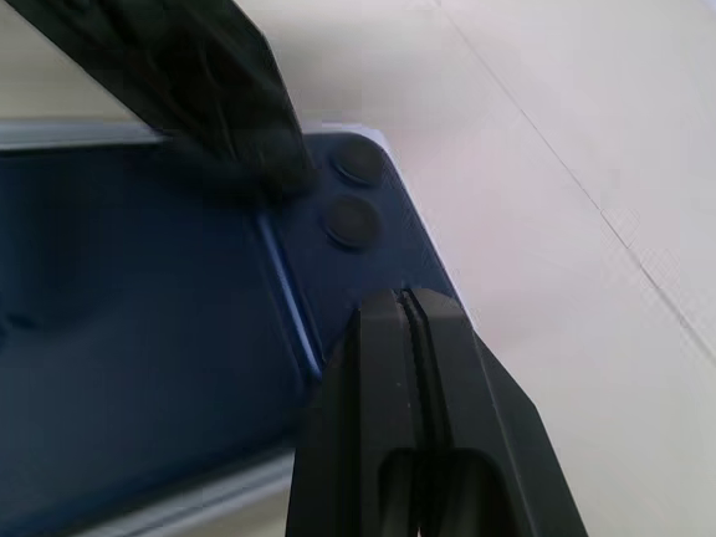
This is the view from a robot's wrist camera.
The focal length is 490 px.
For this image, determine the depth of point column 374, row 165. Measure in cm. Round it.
Roughly 13 centimeters.

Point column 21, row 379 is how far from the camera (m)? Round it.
Roughly 0.08 meters.

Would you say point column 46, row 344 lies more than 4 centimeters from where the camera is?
Yes.

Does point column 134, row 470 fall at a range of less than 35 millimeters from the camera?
No.

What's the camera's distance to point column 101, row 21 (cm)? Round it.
Roughly 8 centimeters.

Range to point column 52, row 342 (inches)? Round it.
Roughly 3 inches.

